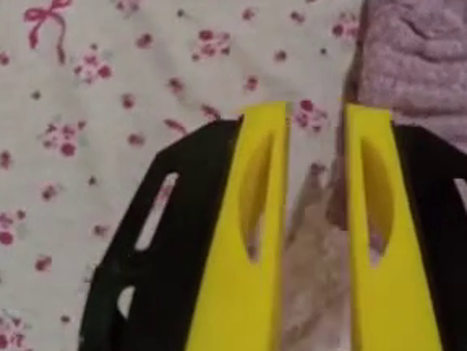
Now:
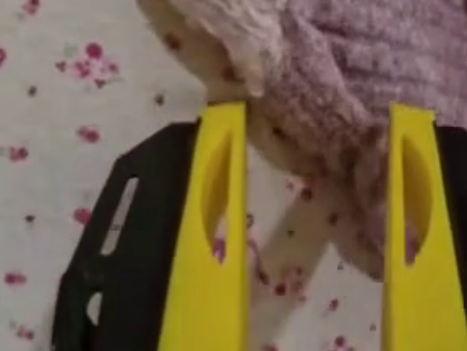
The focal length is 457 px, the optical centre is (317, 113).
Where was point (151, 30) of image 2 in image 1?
out of view
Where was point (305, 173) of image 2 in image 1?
out of view
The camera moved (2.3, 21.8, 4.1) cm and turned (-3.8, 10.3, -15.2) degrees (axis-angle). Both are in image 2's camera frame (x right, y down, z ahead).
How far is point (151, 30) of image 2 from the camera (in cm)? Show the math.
Same point in image 1: out of view, so can't triangulate
Estimated depth ≈ 16.6 cm
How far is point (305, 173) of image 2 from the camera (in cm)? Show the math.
Same point in image 1: out of view, so can't triangulate
Estimated depth ≈ 19.8 cm
